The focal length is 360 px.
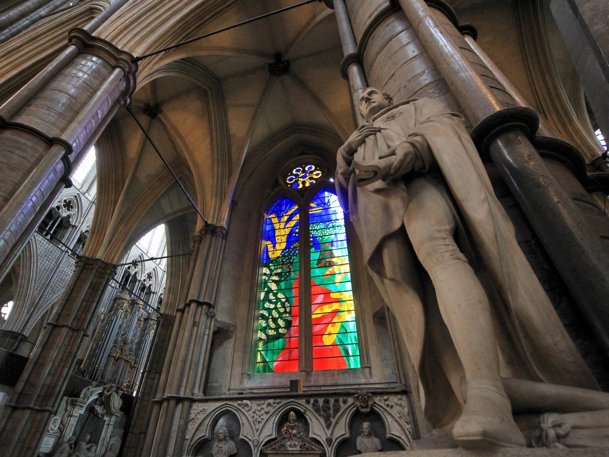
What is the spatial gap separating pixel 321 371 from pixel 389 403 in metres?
1.68

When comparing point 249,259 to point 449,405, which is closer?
point 449,405

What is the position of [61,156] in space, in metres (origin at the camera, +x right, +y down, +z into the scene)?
(-2.51, -0.74, 3.74)

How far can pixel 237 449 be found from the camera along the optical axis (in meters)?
5.12

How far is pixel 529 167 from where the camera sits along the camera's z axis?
4.73 ft

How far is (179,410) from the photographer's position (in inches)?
217

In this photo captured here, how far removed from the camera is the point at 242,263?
8352 mm

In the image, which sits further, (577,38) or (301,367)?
(301,367)

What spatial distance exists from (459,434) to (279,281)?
733 cm

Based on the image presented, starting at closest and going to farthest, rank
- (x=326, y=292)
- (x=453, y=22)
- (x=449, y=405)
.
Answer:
(x=449, y=405) → (x=453, y=22) → (x=326, y=292)

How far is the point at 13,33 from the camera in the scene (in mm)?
6645

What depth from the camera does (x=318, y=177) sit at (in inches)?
373

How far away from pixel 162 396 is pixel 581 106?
992 cm

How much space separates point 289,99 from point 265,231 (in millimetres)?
3512

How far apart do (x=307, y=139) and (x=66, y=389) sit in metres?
8.06

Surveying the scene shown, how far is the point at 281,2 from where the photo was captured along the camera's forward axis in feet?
25.9

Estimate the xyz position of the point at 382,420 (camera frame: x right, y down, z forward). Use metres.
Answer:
(1.05, 2.60, 4.90)

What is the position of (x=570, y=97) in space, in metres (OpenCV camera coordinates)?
(5.81, -2.86, 7.89)

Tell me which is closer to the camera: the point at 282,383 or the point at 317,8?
the point at 282,383

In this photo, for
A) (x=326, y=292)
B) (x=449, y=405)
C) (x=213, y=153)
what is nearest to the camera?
(x=449, y=405)

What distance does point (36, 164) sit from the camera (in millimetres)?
3479

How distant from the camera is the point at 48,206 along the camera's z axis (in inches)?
148

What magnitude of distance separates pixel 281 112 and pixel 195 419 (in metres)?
7.35
